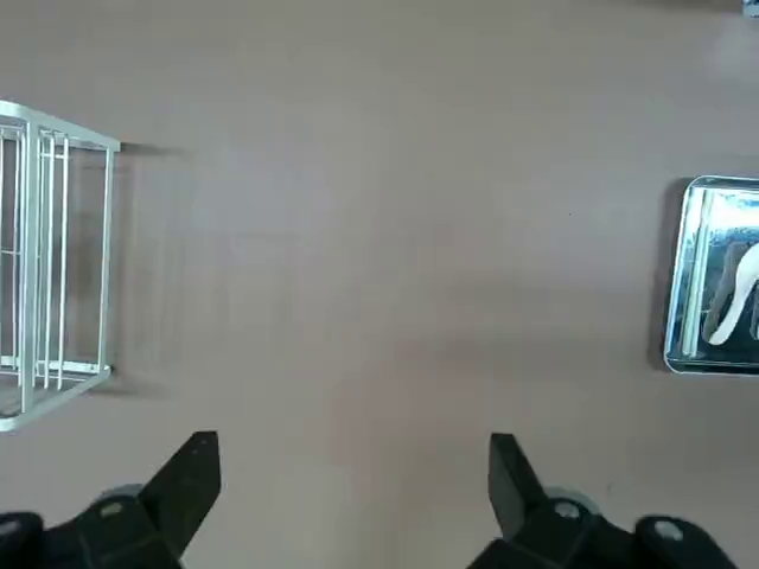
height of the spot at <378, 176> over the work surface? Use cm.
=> 0.0
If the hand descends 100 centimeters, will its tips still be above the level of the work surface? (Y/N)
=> N
